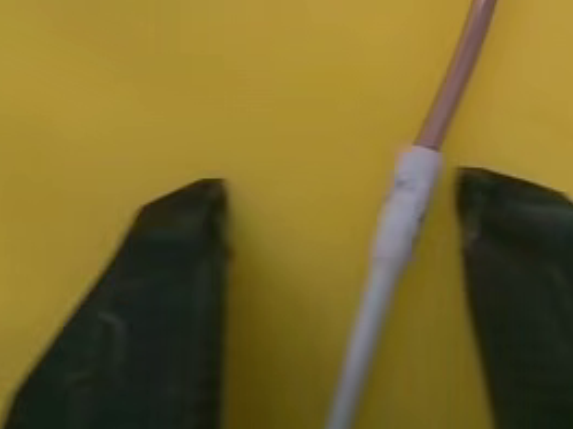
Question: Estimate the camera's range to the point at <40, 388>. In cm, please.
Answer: 6.9 cm

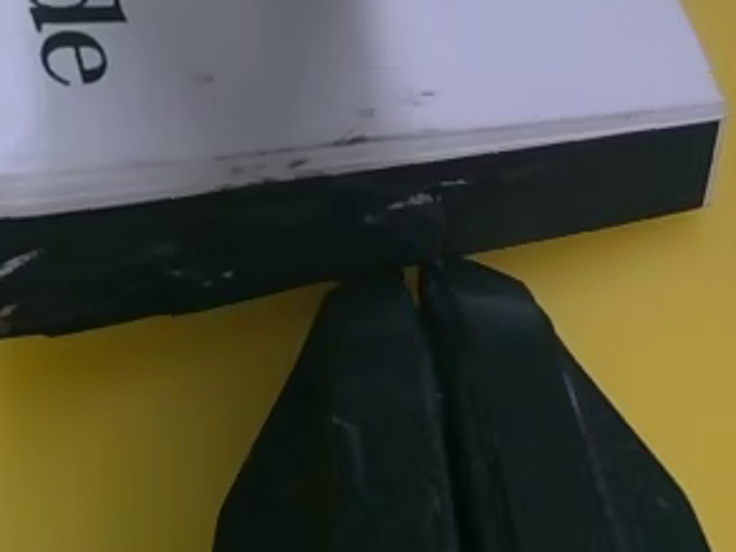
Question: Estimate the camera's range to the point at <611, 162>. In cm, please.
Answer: 10.4 cm

